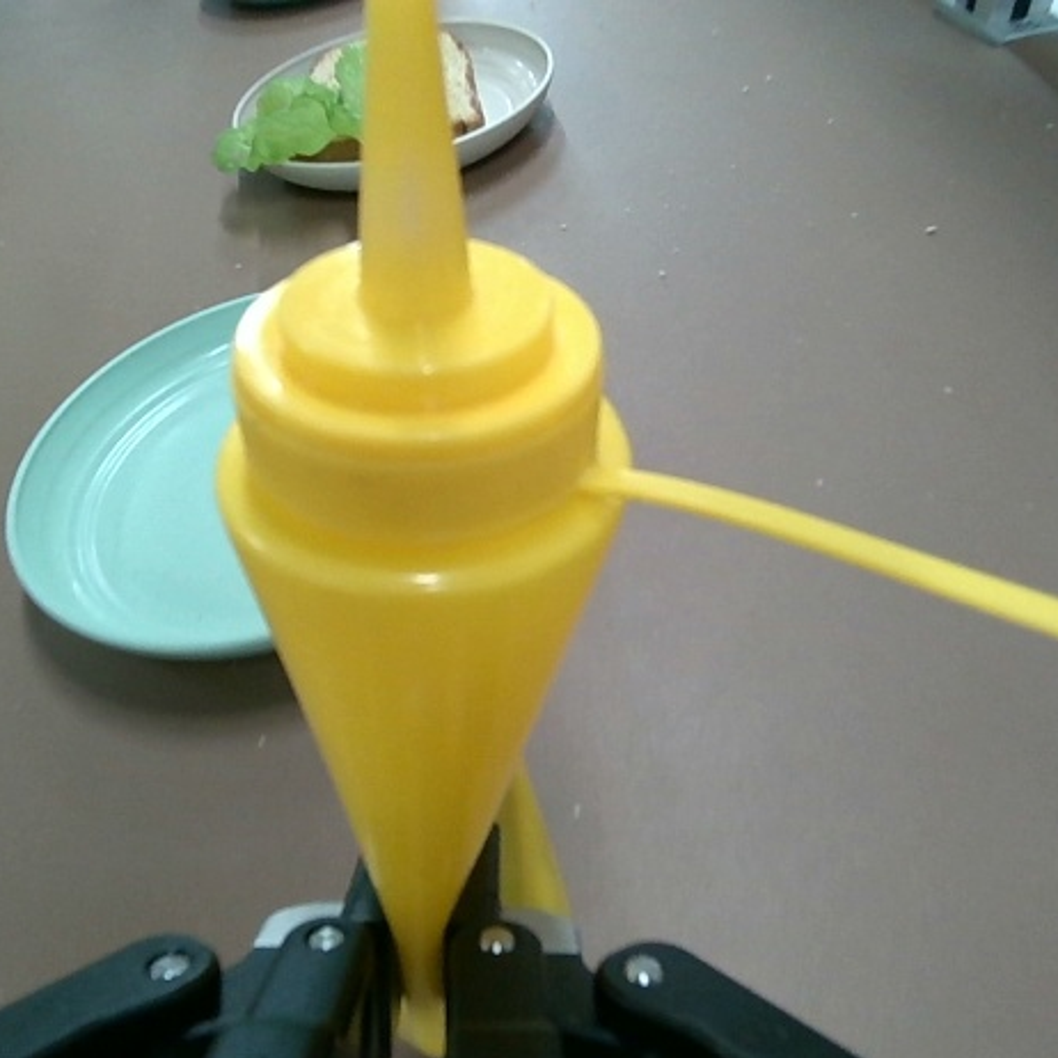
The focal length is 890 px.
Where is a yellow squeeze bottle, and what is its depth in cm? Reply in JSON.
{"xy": [417, 433], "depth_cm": 8.4}
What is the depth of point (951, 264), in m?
0.388
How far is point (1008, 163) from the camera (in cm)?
43.4
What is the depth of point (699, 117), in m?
0.506
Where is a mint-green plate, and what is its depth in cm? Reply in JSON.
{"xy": [122, 555], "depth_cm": 33.5}
